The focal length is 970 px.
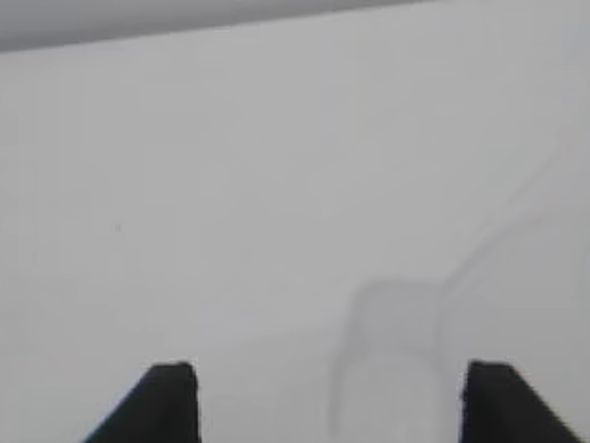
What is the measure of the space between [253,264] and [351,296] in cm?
3.4

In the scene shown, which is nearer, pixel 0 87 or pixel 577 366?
pixel 577 366

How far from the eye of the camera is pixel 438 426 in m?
0.25

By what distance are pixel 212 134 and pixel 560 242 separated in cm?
13.1

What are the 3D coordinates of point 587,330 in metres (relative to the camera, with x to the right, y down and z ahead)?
(0.083, 0.031, 0.276)

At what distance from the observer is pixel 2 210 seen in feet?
1.08

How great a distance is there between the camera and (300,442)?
0.25 m

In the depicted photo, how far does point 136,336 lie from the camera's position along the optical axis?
28.5 cm

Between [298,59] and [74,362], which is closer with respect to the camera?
[74,362]

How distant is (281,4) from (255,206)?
12.3 cm

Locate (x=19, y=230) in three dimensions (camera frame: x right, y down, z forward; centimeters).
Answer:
(-8.9, 0.3, 32.1)

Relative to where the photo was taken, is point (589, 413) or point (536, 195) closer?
point (589, 413)

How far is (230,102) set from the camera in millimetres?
373

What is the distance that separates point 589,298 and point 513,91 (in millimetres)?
114

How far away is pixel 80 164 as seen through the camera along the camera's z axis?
0.35 meters

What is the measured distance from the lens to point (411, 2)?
1.400ft

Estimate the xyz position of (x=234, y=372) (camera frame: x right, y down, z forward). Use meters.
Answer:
(-0.017, 0.042, 0.273)

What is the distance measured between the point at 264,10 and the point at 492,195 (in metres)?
0.14

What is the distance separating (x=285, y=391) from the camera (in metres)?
0.27

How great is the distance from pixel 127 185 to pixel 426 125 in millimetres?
111

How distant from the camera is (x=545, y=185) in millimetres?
328
